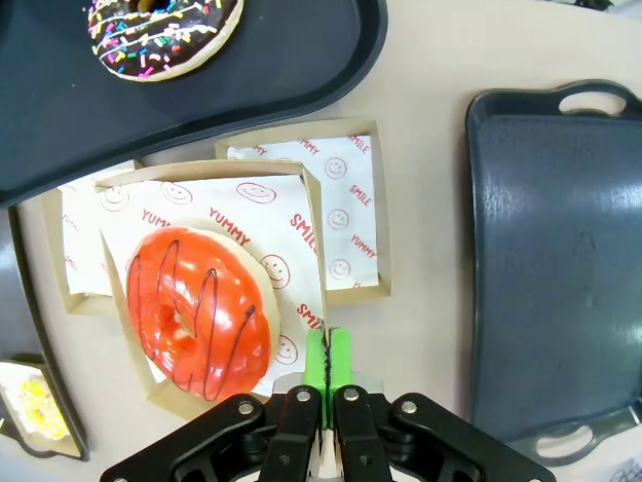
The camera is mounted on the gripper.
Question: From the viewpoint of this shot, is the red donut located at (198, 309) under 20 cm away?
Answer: yes

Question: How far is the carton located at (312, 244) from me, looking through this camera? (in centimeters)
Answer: approx. 14.8 cm

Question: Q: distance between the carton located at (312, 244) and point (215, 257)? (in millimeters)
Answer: approx. 39 mm

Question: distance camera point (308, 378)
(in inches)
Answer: approx. 4.5 in

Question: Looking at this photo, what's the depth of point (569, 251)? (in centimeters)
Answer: approx. 29.9 cm

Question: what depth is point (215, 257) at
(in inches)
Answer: approx. 5.6 in

